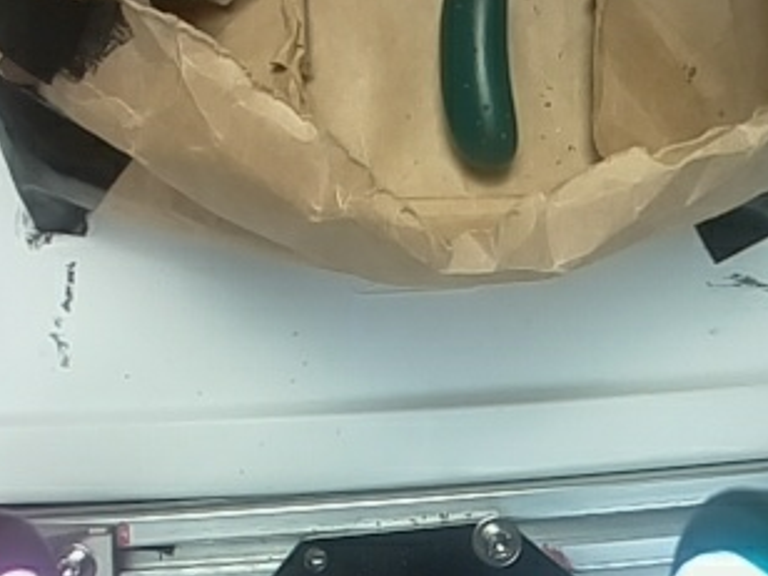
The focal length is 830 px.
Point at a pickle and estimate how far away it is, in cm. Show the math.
Position in the image: (475, 61)
Opposite edges: (438, 69), (511, 64)
Size in pixels = √((511 − 438)² + (69 − 64)²) = 73 px
Actual size ≈ 2.4 cm
Depth = focal length × actual size / size in pixels = 830 × 2.4 / 73 = 27.3 cm
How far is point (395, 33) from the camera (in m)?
0.291
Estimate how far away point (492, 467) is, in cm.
28.0
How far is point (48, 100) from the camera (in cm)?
18.2
